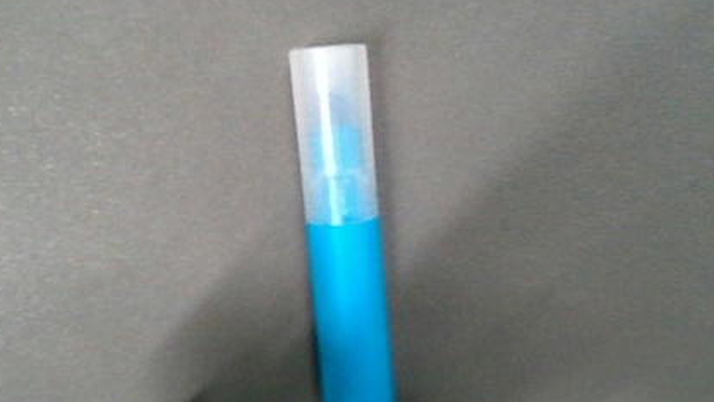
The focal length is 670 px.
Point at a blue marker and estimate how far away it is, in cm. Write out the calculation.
Pixel: (349, 320)
Endpoints: (316, 339), (389, 332)
Apparent size = √((389 − 316)² + (339 − 332)²) = 73 px
Real size ≈ 1.6 cm
Depth = focal length × real size ÷ apparent size = 670 × 1.6 ÷ 73 = 14.7 cm
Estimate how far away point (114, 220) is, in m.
0.142
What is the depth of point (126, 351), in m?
0.149
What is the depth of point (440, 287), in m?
0.148
